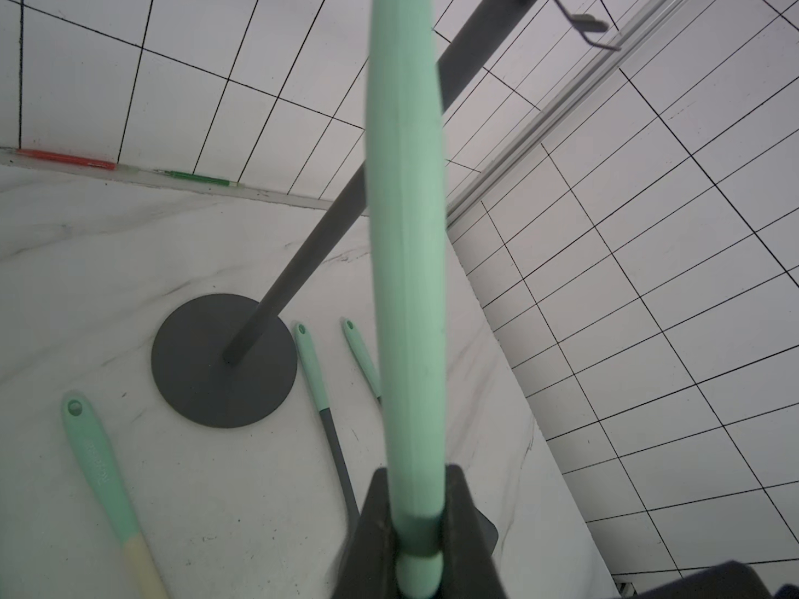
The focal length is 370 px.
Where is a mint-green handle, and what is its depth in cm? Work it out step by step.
Location: (85, 432)
Edge pixels: (69, 393), (129, 538)
Size in pixels = √((129 − 69)² + (538 − 393)²) = 157 px
Real size ≈ 11.2 cm
Depth = focal length × real size / size in pixels = 370 × 11.2 / 157 = 26.4 cm
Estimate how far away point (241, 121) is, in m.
0.467
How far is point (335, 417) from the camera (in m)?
0.429
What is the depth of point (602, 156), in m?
0.619
